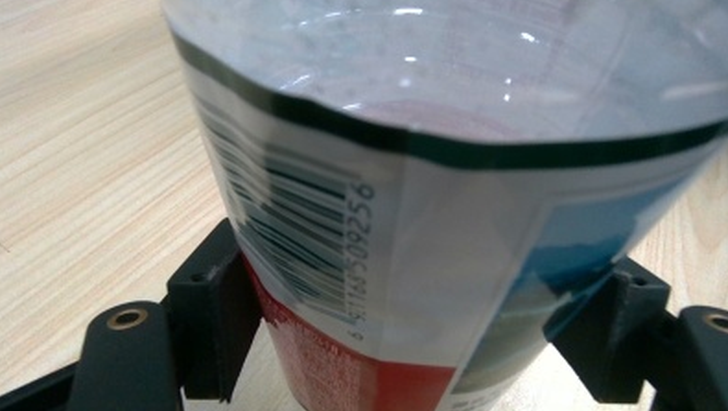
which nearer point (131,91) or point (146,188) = point (146,188)
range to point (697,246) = 18.2 cm
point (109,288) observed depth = 15.3 cm
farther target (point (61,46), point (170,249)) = point (61,46)
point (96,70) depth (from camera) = 24.5 cm
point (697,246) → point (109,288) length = 25.3 cm
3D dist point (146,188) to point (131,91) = 8.5 cm
